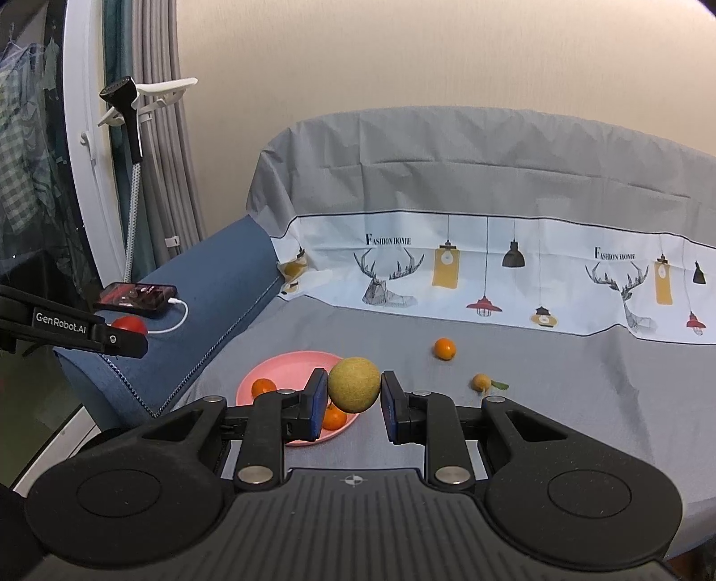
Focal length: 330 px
distance from camera to the point at x=130, y=376? Answer in cm.
38.3
The round yellow-green fruit located at x=354, y=385 or the point at x=313, y=161, which one's closer?
round yellow-green fruit located at x=354, y=385
How far does the point at x=520, y=245 lie from the point of view of this shot? Answer in cm.
73.9
Which is at a greater distance from the camera, the point at x=285, y=402 or the point at x=569, y=50?
point at x=569, y=50
Order the point at x=256, y=285 and the point at x=211, y=527 by distance to the camera: which is closest?
point at x=211, y=527
Between the point at x=130, y=376 and the round yellow-green fruit located at x=354, y=385, how far is it? Answer in cm.
40.8
